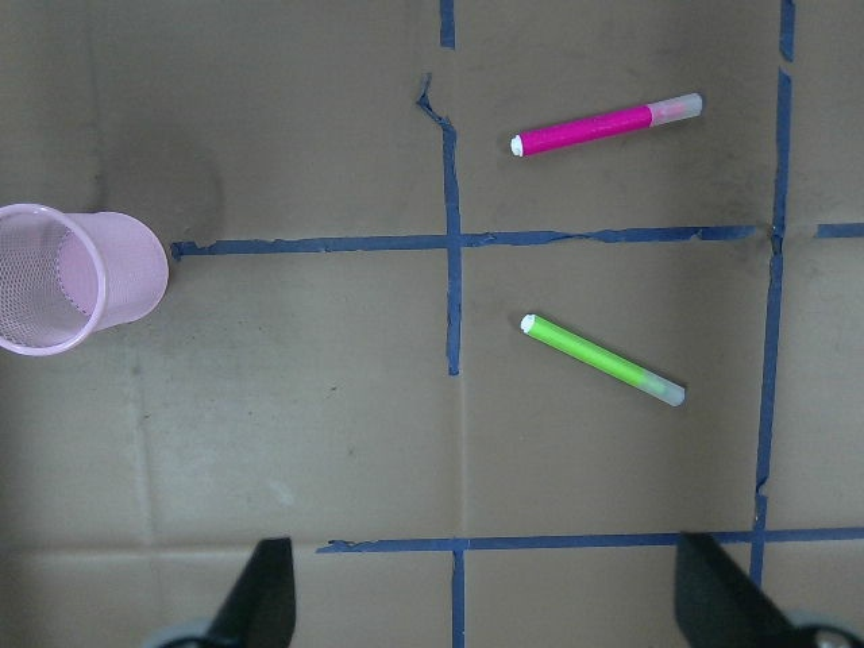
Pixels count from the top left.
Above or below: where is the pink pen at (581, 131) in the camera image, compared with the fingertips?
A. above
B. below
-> A. above
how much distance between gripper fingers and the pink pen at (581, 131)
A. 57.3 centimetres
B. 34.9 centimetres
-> B. 34.9 centimetres
